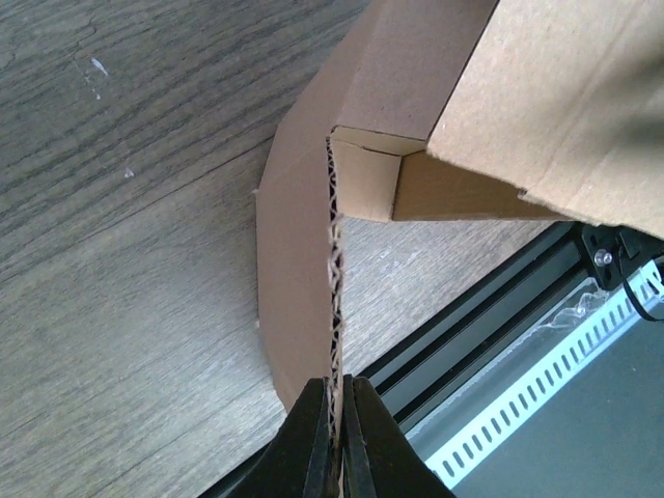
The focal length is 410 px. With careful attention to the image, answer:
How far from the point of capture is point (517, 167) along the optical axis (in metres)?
0.082

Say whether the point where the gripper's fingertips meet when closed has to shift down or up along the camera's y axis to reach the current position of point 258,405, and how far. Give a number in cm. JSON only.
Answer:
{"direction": "down", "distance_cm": 7.2}

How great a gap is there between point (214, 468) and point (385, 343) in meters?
0.148

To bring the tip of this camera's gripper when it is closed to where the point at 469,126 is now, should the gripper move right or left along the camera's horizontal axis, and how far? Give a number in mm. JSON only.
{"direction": "right", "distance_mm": 24}

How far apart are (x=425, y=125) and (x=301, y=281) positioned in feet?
0.187

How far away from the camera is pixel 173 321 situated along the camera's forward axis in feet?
0.855

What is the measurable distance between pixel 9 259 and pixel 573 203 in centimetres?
27.8

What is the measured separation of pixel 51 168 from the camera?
234 millimetres

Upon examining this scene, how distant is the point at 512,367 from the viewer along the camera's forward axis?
1.131 feet

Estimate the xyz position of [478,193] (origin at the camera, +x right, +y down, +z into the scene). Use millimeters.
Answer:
(70, -29, 199)

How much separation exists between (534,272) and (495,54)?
317 millimetres

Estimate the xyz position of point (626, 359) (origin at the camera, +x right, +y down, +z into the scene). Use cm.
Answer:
(27.9, 10.3, 38.7)

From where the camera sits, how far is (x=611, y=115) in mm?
80

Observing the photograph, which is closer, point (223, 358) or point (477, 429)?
point (223, 358)

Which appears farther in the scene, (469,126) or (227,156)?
(227,156)

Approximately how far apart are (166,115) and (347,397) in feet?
0.754

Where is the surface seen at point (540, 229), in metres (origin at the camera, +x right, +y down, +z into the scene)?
(0.176, -0.020, 0.348)

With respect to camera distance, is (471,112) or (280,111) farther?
(280,111)

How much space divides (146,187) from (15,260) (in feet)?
0.274

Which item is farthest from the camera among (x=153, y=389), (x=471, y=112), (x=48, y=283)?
(x=153, y=389)

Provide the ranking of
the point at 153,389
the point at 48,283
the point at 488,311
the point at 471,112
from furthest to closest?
1. the point at 488,311
2. the point at 153,389
3. the point at 48,283
4. the point at 471,112

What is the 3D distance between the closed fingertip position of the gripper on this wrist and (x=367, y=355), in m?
0.216

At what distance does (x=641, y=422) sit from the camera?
15.66 inches

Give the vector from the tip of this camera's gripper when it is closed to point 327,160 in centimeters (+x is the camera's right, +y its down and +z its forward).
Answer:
(-0.3, -5.7, 0.2)

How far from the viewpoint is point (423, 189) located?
246mm

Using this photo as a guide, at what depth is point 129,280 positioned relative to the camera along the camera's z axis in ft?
0.823

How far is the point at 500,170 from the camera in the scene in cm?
8.2
